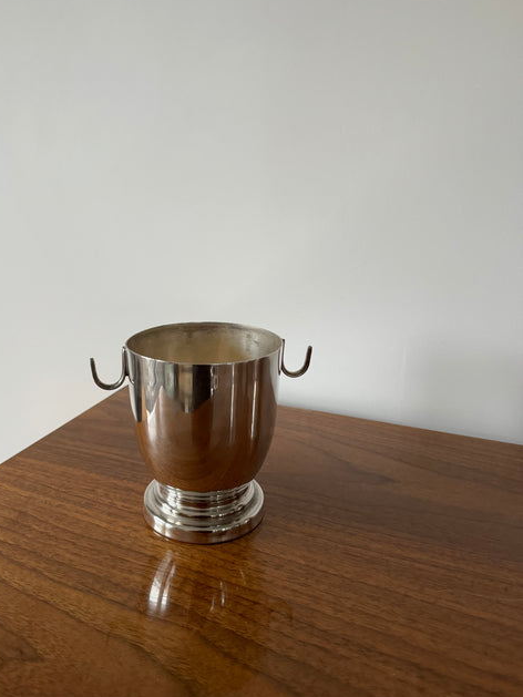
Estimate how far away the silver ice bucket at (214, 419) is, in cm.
48.3
